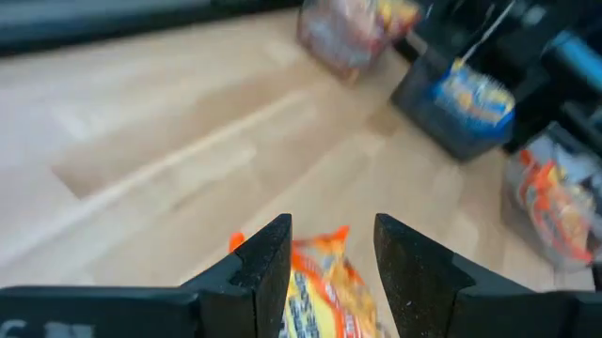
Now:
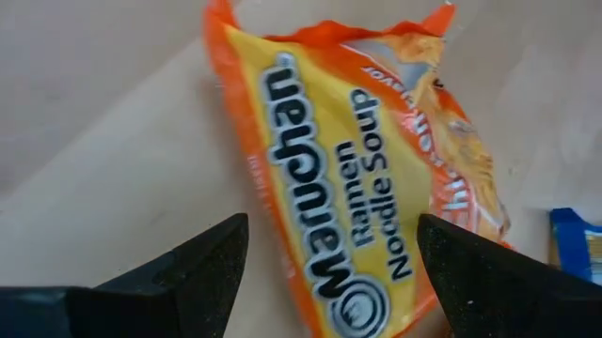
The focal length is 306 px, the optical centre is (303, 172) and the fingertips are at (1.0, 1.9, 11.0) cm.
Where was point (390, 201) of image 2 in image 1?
[315, 327]
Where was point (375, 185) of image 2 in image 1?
[307, 319]
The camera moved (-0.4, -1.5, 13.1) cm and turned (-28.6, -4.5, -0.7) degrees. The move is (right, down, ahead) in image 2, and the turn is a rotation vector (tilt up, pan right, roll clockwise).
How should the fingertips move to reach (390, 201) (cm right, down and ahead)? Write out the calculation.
In image 1: (315, 327)
Lens distortion: small
Corrected for the turn = (315, 327) rotated by (28.6, 4.5, 0.7) degrees = (336, 163)
Disparity in x = 336 - 390 = -54 px
Pixels from centre = 336 - 303 = 33 px
Depth = (focal length * move right - pixels from centre * move ahead) / disparity = (306 * (-0.4) - 33 * 13.1) / (-54) = (-122.4 - 432.3) / (-54) = -554.7 / (-54) = 10.3 cm
Right of the camera = (x - centre x) * depth / focal length = (390 - 303) * 10.3 / 306 = 2.9 cm
Down from the camera = (y - centre y) * depth / focal length = (201 - 172) * 10.3 / 306 = 1.0 cm
From the fingertips = (right, down, depth) - fingertips = (2.9, 1.0, 10.3) - (1.0, 1.9, 11.0) = (1.9, -0.9, -0.7) cm
Between the fingers? maybe
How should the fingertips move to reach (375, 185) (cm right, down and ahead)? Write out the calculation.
In image 1: (307, 319)
Lens distortion: small
Corrected for the turn = (307, 319) rotated by (28.6, 4.5, 0.7) degrees = (329, 157)
Disparity in x = 329 - 375 = -46 px
Pixels from centre = 329 - 303 = 26 px
Depth = (focal length * move right - pixels from centre * move ahead) / disparity = (306 * (-0.4) - 26 * 13.1) / (-46) = (-122.4 - 340.6) / (-46) = -463 / (-46) = 10.1 cm
Right of the camera = (x - centre x) * depth / focal length = (375 - 303) * 10.1 / 306 = 2.4 cm
Down from the camera = (y - centre y) * depth / focal length = (185 - 172) * 10.1 / 306 = 0.4 cm
From the fingertips = (right, down, depth) - fingertips = (2.4, 0.4, 10.1) - (1.0, 1.9, 11.0) = (1.4, -1.5, -0.9) cm
Between the fingers? maybe
